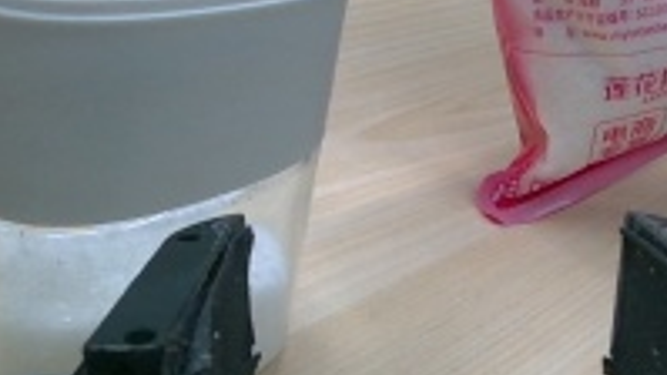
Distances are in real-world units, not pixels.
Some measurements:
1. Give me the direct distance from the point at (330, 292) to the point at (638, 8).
I get 12.5 cm.
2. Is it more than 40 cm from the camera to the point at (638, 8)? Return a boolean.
false
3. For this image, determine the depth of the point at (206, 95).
Roughly 11.3 cm.
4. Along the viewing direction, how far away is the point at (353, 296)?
It's about 20.8 cm away.
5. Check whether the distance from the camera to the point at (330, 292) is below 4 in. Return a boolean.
false
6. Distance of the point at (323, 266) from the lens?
It's about 21.6 cm away.
